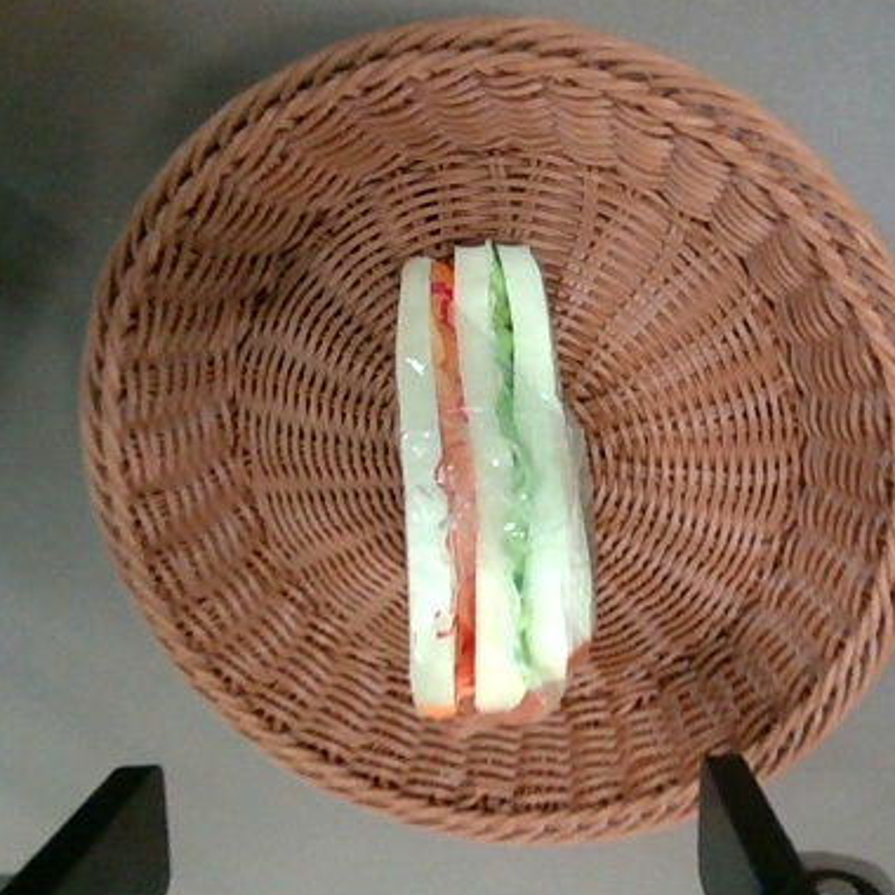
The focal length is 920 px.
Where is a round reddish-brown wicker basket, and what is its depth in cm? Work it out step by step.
Pixel: (750, 352)
Endpoints: (147, 617), (879, 242)
Span in pixels = √((879 - 147)² + (617 - 242)²) = 822 px
Physical span ≈ 28.5 cm
Distance from the camera = focal length × physical span / span in pixels = 920 × 28.5 / 822 = 31.9 cm
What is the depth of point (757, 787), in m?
0.134
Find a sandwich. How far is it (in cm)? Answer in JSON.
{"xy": [486, 500], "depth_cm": 26.3}
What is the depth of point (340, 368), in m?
0.341
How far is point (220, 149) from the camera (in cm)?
27.8
